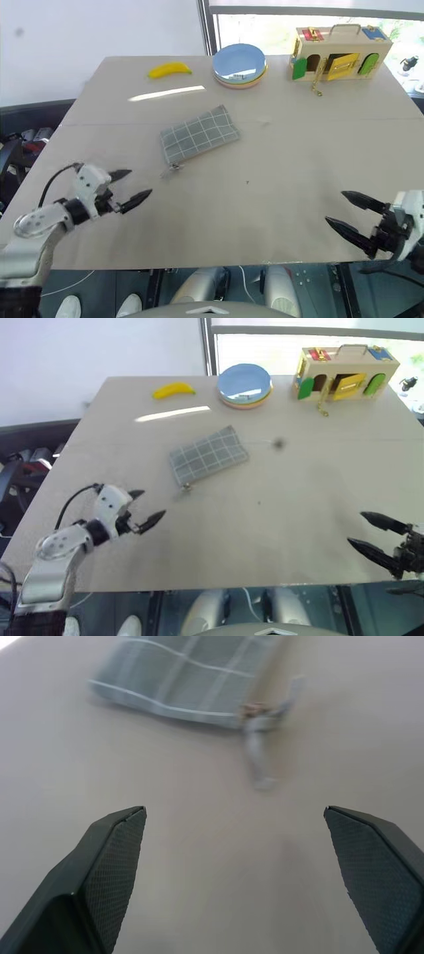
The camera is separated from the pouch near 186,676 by 187mm.
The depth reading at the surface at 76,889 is 56mm.
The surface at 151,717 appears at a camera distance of 173mm.
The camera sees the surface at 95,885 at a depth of 62mm.
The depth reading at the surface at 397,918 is 62mm.
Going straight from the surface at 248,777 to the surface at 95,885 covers 93mm.
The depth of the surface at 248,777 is 136mm.
